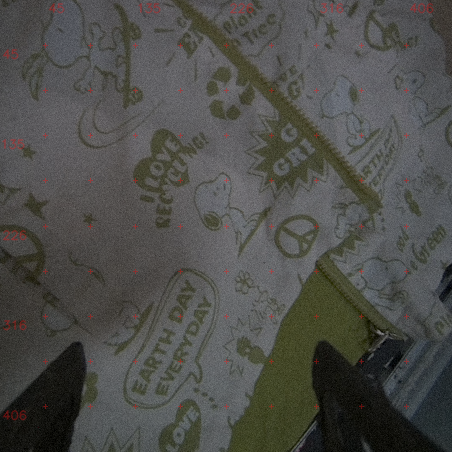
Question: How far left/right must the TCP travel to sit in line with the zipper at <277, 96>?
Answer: 4.9 cm to the right

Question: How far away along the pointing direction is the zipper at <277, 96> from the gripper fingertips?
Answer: around 12.0 cm

